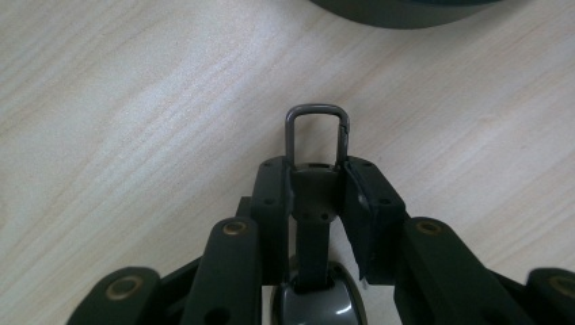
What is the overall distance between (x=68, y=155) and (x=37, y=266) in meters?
0.05

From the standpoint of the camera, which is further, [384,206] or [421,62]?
[421,62]

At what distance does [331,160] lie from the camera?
124mm

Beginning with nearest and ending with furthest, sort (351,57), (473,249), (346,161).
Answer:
(346,161) → (351,57) → (473,249)

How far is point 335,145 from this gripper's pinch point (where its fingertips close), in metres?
0.02

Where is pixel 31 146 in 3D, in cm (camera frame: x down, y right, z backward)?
(-0.6, -9.9, -11.3)

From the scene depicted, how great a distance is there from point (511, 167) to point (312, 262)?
0.349 feet

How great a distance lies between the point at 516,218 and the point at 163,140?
162mm

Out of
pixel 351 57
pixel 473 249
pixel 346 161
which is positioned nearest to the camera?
pixel 346 161

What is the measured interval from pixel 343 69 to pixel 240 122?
0.05 metres

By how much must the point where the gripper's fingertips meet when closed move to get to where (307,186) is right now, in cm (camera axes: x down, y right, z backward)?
(0.0, -0.3, 2.1)

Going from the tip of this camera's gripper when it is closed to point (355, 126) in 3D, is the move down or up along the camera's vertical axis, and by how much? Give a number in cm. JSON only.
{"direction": "up", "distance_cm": 2.2}

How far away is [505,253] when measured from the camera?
141 mm

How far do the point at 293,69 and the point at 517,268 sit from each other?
0.473 ft

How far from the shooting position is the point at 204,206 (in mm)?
124

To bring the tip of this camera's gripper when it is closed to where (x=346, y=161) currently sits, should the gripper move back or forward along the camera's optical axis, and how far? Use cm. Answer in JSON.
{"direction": "back", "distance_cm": 2.0}

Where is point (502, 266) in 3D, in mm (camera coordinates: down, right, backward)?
(50, 105, -142)

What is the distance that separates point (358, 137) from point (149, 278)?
0.09m

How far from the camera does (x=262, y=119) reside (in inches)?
4.66

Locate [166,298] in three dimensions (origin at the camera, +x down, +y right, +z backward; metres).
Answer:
(0.029, -0.026, -0.063)

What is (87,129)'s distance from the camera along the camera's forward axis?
113mm

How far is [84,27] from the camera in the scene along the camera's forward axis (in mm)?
106

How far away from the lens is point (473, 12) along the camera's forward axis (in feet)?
0.37

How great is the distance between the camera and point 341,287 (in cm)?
9.0

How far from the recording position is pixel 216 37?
110mm

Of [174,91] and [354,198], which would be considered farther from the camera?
[174,91]
